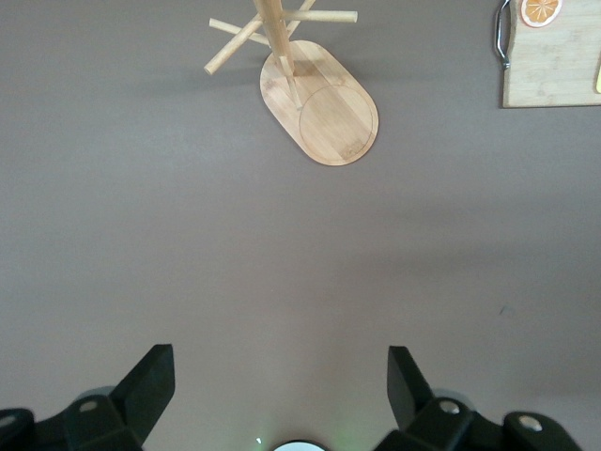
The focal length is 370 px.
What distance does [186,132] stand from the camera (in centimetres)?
61.1

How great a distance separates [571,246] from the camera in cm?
63.0

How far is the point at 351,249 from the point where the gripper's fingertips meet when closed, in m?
0.484

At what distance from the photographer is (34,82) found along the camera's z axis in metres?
0.602

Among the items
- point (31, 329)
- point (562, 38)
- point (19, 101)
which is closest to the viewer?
point (562, 38)

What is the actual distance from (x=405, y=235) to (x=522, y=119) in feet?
0.883

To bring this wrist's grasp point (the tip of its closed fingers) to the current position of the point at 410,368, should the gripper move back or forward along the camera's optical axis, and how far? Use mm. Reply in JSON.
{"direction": "back", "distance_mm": 35}

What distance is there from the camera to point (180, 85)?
0.599 metres

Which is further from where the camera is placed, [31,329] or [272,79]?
[31,329]

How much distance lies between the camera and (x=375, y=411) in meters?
0.690

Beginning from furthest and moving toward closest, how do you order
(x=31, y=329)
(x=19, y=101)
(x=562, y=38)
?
(x=31, y=329) > (x=19, y=101) > (x=562, y=38)

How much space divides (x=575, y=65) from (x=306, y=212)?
482 millimetres

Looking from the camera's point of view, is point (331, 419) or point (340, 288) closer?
point (340, 288)

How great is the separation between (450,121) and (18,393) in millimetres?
943

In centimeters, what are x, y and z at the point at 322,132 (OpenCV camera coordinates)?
(3.1, -15.9, 59.6)

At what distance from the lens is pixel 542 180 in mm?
613

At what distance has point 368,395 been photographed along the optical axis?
684mm

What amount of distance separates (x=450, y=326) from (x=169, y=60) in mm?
668

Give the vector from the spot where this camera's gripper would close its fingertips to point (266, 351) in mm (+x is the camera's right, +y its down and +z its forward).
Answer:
(-59, 165, 510)

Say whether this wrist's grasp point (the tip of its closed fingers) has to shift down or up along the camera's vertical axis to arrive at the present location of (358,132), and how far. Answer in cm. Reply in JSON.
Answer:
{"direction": "up", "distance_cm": 22.0}

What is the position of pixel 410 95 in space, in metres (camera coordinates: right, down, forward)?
(0.176, -0.220, 0.594)

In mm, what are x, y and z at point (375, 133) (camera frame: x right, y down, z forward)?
(117, -157, 596)

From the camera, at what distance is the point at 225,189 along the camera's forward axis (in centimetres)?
62.6

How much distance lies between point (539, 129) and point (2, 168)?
91.8 cm

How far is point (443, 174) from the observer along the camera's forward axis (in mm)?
614

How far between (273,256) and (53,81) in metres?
0.471
